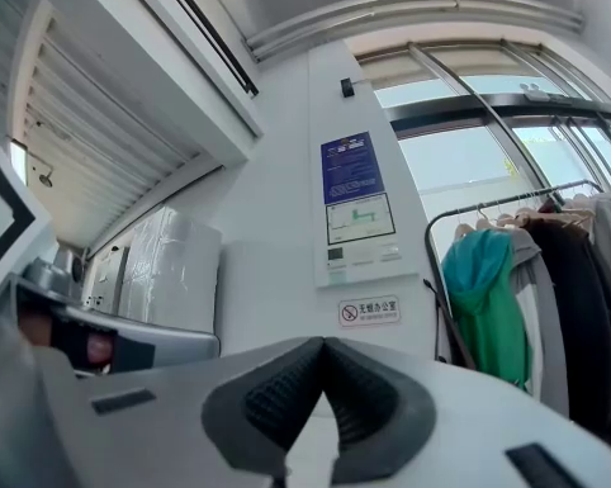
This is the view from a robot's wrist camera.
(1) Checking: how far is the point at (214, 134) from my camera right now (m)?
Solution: 1.200m
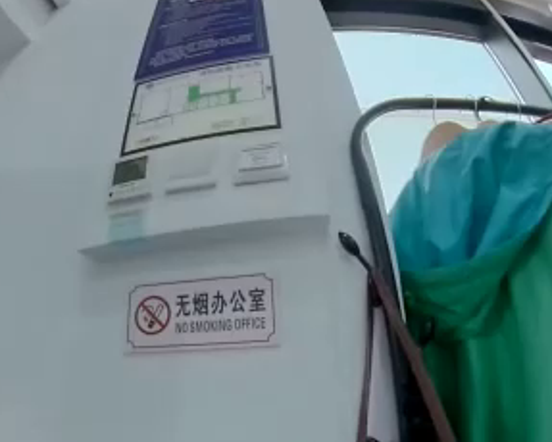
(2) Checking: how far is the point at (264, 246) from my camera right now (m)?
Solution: 0.460m
